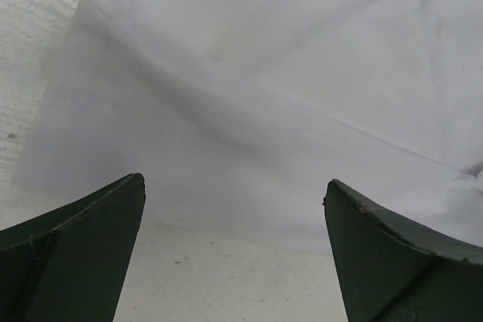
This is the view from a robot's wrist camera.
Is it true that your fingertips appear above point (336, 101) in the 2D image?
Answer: No.
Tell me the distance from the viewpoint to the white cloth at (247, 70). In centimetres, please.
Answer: 20.9cm.
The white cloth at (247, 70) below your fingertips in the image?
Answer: No.
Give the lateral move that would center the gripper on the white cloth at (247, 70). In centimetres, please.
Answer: Right by 0.6cm.
